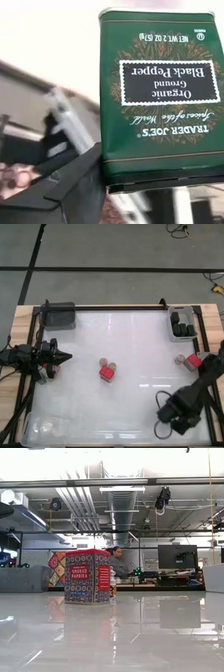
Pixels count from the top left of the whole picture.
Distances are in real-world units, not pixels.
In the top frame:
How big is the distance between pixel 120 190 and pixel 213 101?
5.3cm

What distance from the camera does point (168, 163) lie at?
8.8cm

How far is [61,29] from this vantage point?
17.8 cm

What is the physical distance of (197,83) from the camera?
0.322ft

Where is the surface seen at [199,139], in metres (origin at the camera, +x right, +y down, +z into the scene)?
(0.035, 0.011, 0.090)

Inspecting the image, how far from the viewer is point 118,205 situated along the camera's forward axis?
223 millimetres

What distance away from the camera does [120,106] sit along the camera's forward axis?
9.6 cm

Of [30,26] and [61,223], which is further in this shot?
[30,26]

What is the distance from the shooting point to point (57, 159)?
14.70 inches

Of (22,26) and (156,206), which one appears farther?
(156,206)

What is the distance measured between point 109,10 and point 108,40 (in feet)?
0.06

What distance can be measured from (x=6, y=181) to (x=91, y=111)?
1.75 m

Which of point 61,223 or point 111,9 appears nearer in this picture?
point 61,223

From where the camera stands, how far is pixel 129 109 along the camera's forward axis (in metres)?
0.10

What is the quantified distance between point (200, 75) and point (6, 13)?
138 millimetres

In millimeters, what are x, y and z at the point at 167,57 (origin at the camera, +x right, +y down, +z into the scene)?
(25, -24, 102)

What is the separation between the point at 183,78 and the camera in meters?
0.10

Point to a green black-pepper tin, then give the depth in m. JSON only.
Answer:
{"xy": [171, 98], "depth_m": 0.096}
